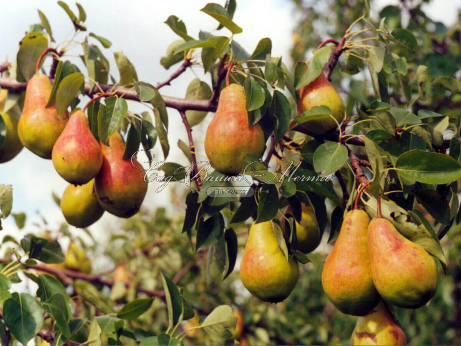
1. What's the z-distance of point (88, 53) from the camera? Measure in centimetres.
86.1 cm
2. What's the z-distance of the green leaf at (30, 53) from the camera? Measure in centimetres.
84.6 cm
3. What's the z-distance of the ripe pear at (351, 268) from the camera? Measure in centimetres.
65.3 cm
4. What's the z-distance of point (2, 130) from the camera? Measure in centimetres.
81.9 cm
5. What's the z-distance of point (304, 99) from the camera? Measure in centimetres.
77.6 cm
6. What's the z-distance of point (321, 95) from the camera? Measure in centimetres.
76.4 cm
